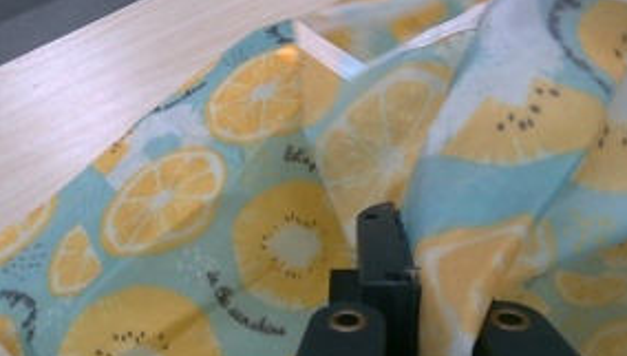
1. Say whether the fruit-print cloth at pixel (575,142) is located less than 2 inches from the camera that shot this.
no
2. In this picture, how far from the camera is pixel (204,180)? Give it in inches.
7.6 inches
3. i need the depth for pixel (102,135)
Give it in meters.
0.338 meters
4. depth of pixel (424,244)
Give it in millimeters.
87 millimeters
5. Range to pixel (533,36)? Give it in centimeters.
11.7 centimeters
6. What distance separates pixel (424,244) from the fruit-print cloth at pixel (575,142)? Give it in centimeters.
3.9 centimeters
